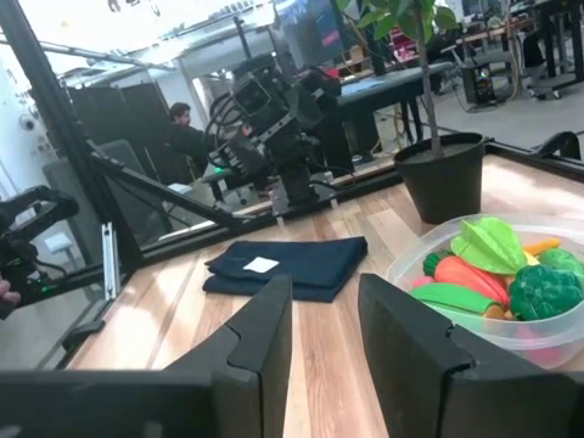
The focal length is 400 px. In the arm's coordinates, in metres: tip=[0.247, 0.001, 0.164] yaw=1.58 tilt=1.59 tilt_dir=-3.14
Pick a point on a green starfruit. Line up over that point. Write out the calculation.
Green starfruit: at (492, 243)
Spot straight below the gripper: below the picture
Gap right in the picture ~ 0.135 m
Gap up in the picture ~ 0.214 m
Picture right, in the arm's axes = (cos(yaw), sin(yaw)) = (cos(1.58), sin(1.58)) = (-0.009, 1.000)
Picture up, in the arm's axes = (-sin(yaw), cos(yaw)) = (-1.000, -0.009)
Move = gap right * picture right + gap up * picture up = 0.135 * (-0.009, 1.000) + 0.214 * (-1.000, -0.009) = (-0.215, 0.133) m
Target = tip + move = (0.247, 0.001) + (-0.215, 0.133) = (0.032, 0.134) m
Distance to move = sqrt((-0.215)**2 + 0.133**2) = 0.253 m
Lined up to begin with (within 0.02 m)? 0.253 >= 0.02, so no
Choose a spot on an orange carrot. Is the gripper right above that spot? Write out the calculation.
Orange carrot: at (467, 279)
Spot straight below the gripper: below the picture
Gap right in the picture ~ 0.110 m
Gap up in the picture ~ 0.212 m
Picture right, in the arm's axes = (cos(yaw), sin(yaw)) = (cos(1.58), sin(1.58)) = (-0.009, 1.000)
Picture up, in the arm's axes = (-sin(yaw), cos(yaw)) = (-1.000, -0.009)
Move = gap right * picture right + gap up * picture up = 0.110 * (-0.009, 1.000) + 0.212 * (-1.000, -0.009) = (-0.213, 0.108) m
Target = tip + move = (0.247, 0.001) + (-0.213, 0.108) = (0.034, 0.109) m
Distance to move = sqrt((-0.213)**2 + 0.108**2) = 0.239 m
Lined up (within 0.02 m)? 0.239 >= 0.02, so no
